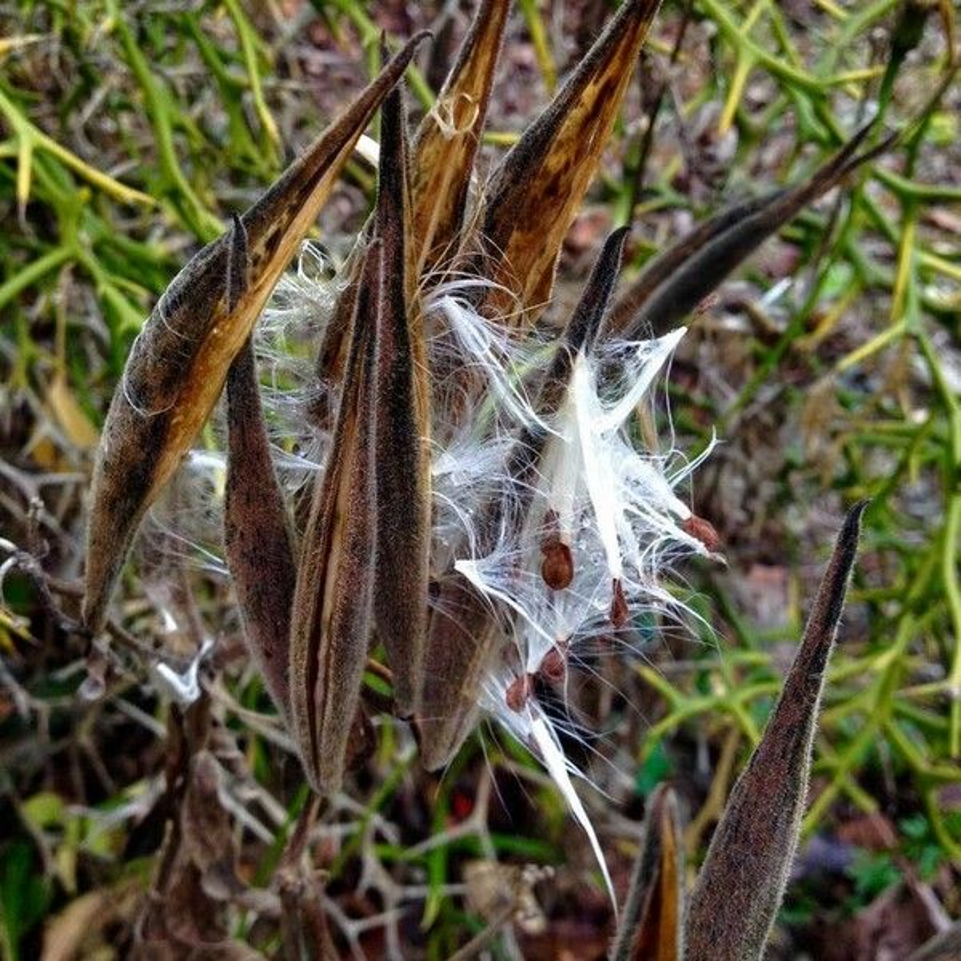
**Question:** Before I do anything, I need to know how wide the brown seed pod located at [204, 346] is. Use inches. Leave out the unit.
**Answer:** 0.5

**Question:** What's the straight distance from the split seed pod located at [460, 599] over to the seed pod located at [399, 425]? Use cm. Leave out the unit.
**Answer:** 3.8

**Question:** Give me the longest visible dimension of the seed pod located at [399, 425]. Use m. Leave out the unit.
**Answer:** 0.090

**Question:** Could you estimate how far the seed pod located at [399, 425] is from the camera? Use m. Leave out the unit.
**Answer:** 0.266

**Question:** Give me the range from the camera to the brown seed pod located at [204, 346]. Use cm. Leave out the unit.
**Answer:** 26.5

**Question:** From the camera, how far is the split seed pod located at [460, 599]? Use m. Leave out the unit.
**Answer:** 0.292

